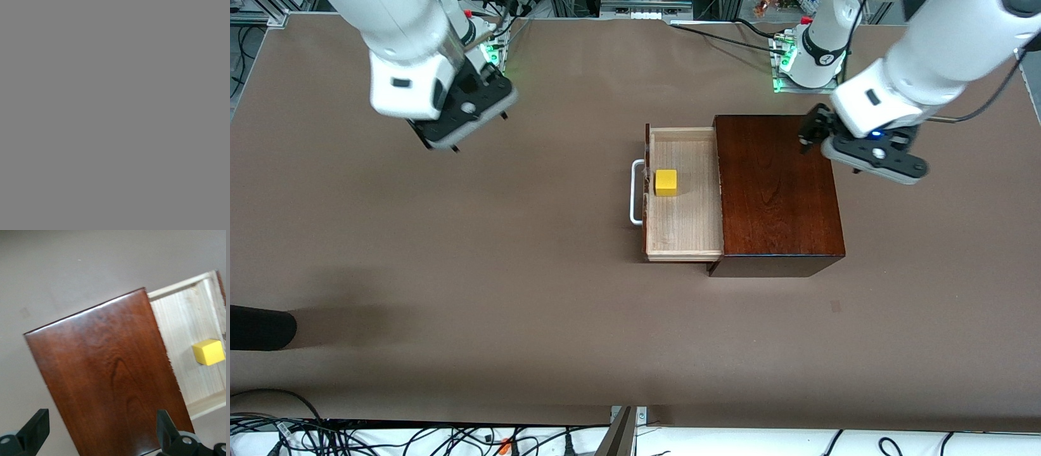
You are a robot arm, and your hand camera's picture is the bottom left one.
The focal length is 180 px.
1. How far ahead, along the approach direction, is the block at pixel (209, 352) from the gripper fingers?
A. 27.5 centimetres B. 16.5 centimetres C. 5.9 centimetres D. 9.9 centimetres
A. 27.5 centimetres
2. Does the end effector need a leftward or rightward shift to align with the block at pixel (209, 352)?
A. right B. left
A. right
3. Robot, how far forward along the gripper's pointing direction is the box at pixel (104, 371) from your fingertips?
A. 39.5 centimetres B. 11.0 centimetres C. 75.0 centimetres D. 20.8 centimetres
D. 20.8 centimetres
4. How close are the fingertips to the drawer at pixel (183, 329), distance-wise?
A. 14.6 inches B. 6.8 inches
A. 14.6 inches
